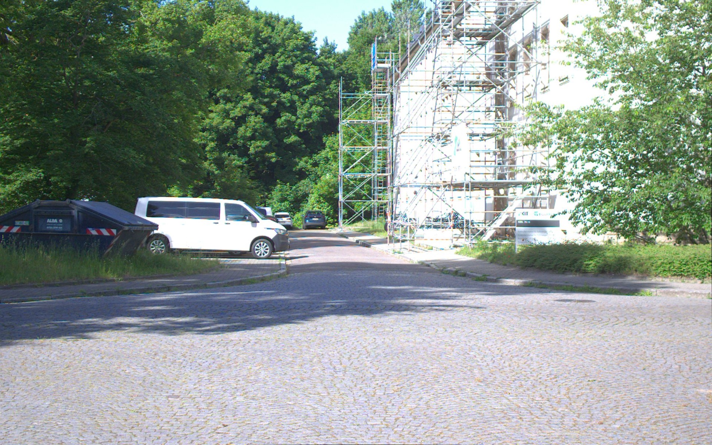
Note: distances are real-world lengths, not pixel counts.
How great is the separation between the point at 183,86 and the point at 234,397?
4960 centimetres

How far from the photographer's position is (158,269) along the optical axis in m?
28.9

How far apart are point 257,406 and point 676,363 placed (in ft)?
17.2

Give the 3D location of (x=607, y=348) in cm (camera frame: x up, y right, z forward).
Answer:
(-148, 290, 1449)

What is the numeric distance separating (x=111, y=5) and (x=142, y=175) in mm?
9015

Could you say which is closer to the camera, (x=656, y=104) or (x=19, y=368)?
(x=19, y=368)

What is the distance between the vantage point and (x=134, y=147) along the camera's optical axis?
57.8 m

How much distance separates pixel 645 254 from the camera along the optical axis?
29.1m

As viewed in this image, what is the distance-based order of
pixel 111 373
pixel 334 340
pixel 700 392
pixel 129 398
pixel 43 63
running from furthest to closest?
pixel 43 63, pixel 334 340, pixel 111 373, pixel 700 392, pixel 129 398

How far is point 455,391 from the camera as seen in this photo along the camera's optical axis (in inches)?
428

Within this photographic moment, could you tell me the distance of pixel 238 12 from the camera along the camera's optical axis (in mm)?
70844

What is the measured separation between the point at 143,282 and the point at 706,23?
1398 cm

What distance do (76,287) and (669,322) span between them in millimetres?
12886

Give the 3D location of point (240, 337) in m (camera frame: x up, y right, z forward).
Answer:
(-1.43, -1.36, 15.26)

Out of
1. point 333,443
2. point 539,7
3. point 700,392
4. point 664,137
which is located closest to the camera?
point 333,443

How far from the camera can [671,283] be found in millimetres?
26985

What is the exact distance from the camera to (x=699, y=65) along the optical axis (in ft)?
95.7

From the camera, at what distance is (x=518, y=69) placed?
167 feet

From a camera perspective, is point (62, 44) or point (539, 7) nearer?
point (539, 7)

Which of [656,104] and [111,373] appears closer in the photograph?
[111,373]

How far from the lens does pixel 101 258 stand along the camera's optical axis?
27.5 metres

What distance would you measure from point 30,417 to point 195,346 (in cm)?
488

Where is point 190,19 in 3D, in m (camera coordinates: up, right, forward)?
(10.43, -8.60, 67.13)
